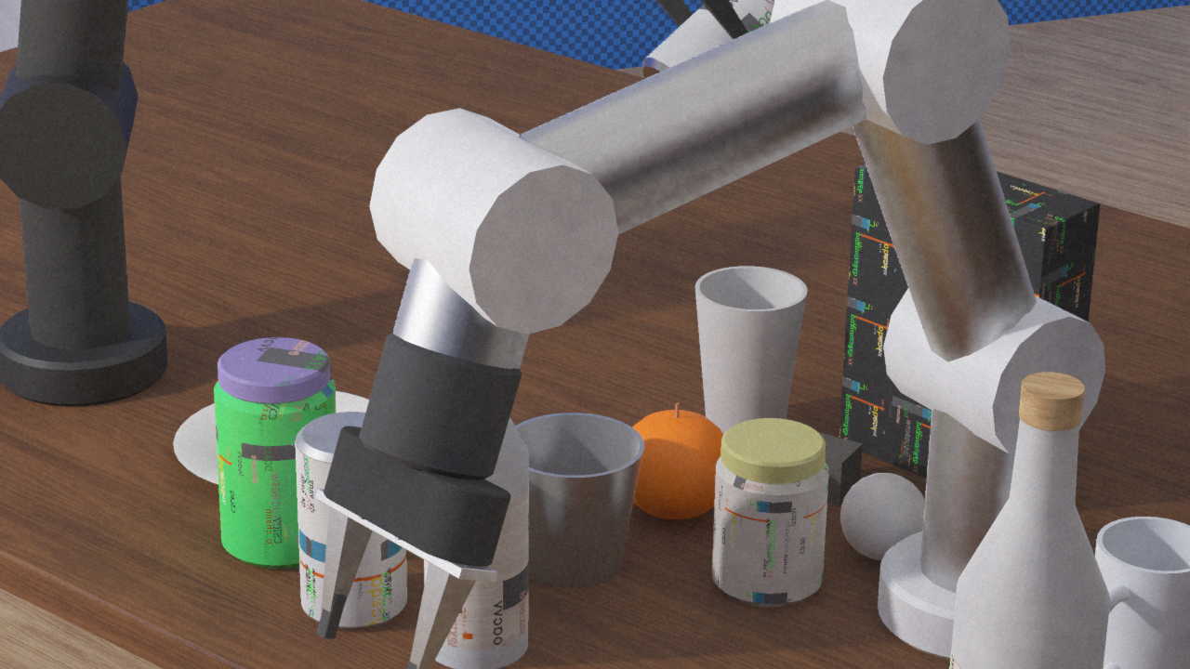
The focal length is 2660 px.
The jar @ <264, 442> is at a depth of 1.67m.
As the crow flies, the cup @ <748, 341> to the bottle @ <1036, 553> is 0.56m.
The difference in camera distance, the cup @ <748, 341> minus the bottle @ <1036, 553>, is 0.54m.
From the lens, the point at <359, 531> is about 1.42m away.
